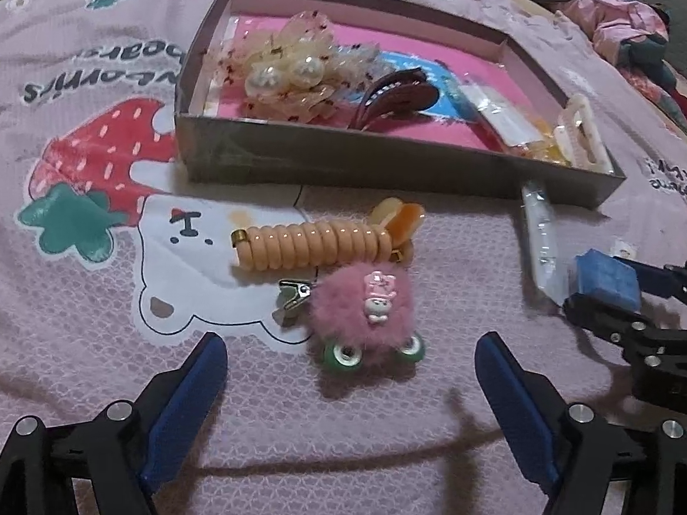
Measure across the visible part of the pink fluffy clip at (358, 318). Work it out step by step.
Physical span ~ 3.5 cm
Edges: (313, 329), (413, 307)
Span in the image = sqrt((413 - 313)**2 + (329 - 307)**2) = 102 px
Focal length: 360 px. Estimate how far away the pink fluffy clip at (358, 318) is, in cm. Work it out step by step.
Distance = focal length * physical span / span in the image = 360 * 3.5 / 102 = 12.4 cm
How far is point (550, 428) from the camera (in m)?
0.062
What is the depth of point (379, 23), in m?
0.311
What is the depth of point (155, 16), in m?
0.229
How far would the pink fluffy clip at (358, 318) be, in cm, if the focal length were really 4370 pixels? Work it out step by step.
Distance = focal length * physical span / span in the image = 4370 * 3.5 / 102 = 150.0 cm
